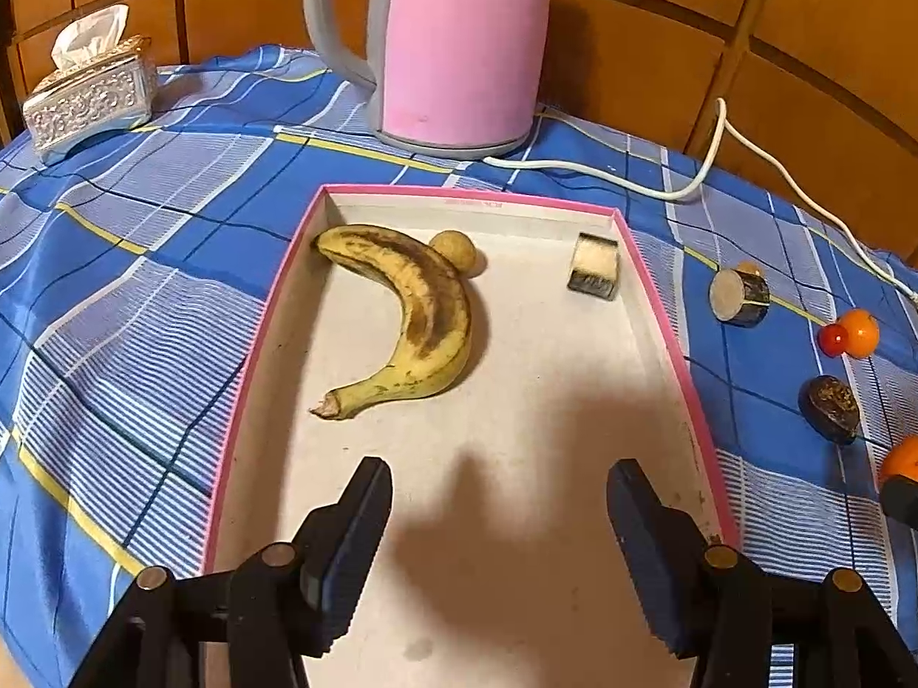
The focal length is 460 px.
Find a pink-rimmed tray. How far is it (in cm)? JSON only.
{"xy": [664, 319], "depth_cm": 21.9}
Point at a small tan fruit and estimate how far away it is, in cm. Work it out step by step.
Location: (455, 250)
Opposite edges: (439, 233), (475, 265)
Span in pixels = √((475 − 439)² + (265 − 233)²) = 48 px
Physical span ≈ 2.6 cm
Distance from the camera = focal length × physical span ÷ span in pixels = 460 × 2.6 ÷ 48 = 24.9 cm
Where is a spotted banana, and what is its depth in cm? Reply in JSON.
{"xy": [413, 319], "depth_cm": 19.9}
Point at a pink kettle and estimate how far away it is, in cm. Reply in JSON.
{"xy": [461, 9], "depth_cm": 24.5}
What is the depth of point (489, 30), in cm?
26.2
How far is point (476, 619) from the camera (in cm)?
14.2
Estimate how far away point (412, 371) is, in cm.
18.6
